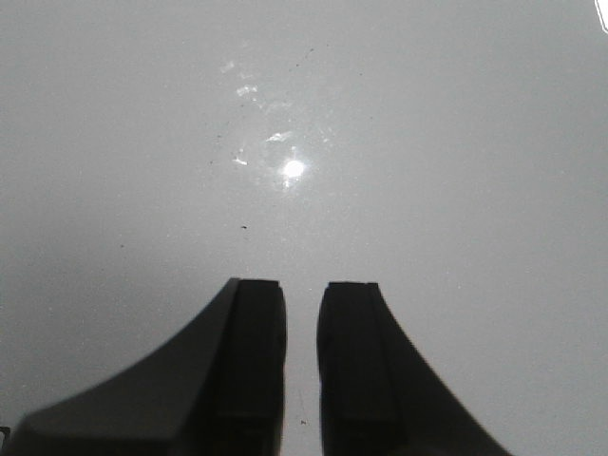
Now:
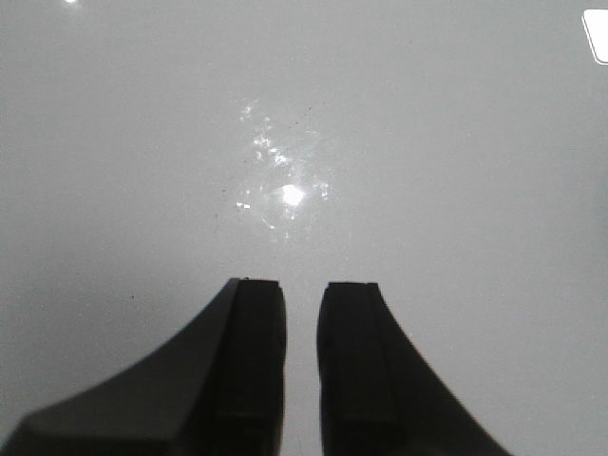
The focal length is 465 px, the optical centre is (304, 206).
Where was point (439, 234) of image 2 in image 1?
[449, 182]
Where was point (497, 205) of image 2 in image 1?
[511, 153]
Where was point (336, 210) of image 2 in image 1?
[339, 157]
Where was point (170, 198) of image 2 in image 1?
[161, 142]
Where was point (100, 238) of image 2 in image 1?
[86, 184]
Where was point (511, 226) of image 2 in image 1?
[526, 175]
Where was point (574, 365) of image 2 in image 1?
[590, 318]
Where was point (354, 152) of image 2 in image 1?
[359, 96]
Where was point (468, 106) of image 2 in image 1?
[483, 49]
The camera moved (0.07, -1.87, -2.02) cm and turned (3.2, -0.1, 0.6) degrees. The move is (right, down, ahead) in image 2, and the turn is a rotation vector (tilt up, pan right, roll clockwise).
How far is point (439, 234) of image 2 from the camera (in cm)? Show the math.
Same point in image 1: (449, 182)
Lens distortion: small
Corrected for the turn = (449, 182) rotated by (-3.2, 0.1, -0.6) degrees = (450, 206)
Parallax in y = 206 - 234 = -28 px
Pixels from centre = 206 - 206 = 0 px
Depth = (focal length · move down - pixels from centre · move ahead) / parallax = (465 · (-1.87) - 0 · (-2.02)) / (-28) = (-869.55 - 0) / (-28) = -869.55 / (-28) = 31.1 cm
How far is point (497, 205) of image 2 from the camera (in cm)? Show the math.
Same point in image 1: (511, 153)
Lens distortion: small
Corrected for the turn = (511, 153) rotated by (-3.2, 0.1, -0.6) degrees = (511, 177)
Parallax in y = 177 - 205 = -28 px
Pixels from centre = 177 - 206 = -29 px
Depth = (focal length · move down - pixels from centre · move ahead) / parallax = (465 · (-1.87) - (-29) · (-2.02)) / (-28) = (-869.55 - 58.58) / (-28) = -928.13 / (-28) = 33.1 cm
